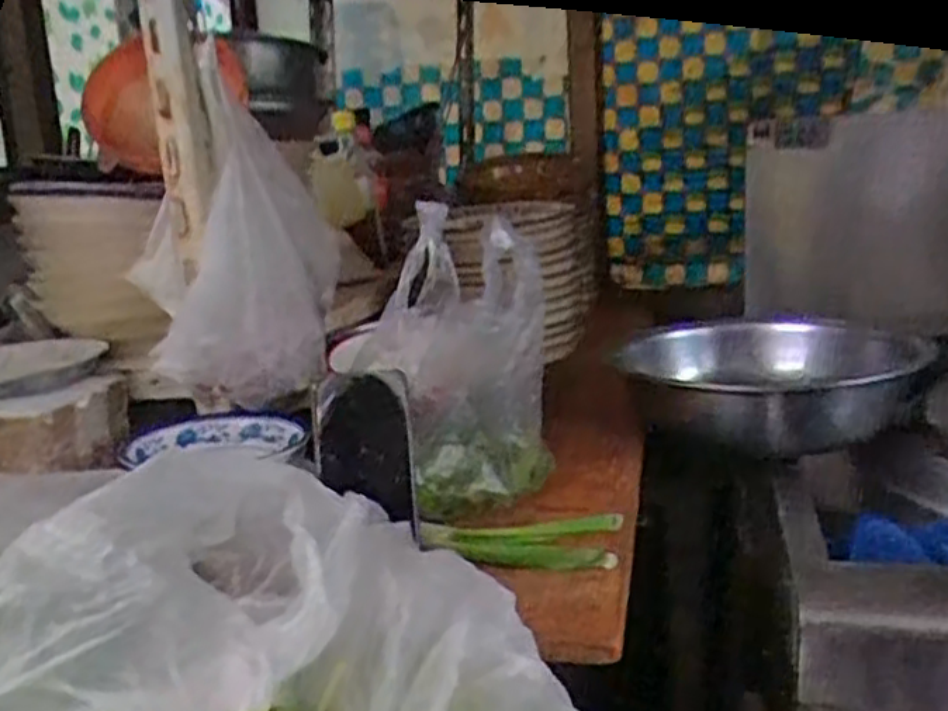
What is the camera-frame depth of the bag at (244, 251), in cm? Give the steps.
Opposite edges: (208, 43), (154, 372)
Actual span parallel to the image plane ≈ 29.1 cm
Span in pixels = √((208 - 154)² + (372 - 43)²) = 333 px
Focal length ≈ 930 px
Distance from the camera = focal length × actual span / span in pixels = 930 × 29.1 / 333 = 81.3 cm
